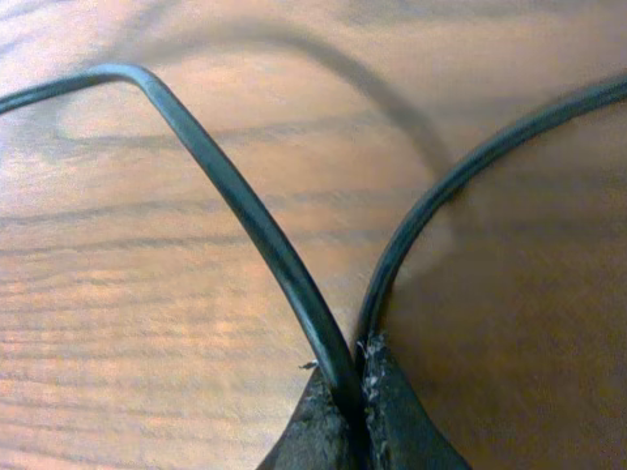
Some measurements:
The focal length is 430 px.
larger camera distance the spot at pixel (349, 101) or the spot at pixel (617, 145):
The spot at pixel (349, 101)
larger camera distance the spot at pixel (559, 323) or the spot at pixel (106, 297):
The spot at pixel (106, 297)
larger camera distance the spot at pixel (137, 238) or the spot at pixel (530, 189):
The spot at pixel (137, 238)
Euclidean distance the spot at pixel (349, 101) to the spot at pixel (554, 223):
58 mm
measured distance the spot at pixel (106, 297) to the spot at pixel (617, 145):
151 mm
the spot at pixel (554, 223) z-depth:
87 mm
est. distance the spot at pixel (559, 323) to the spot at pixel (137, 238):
123 mm
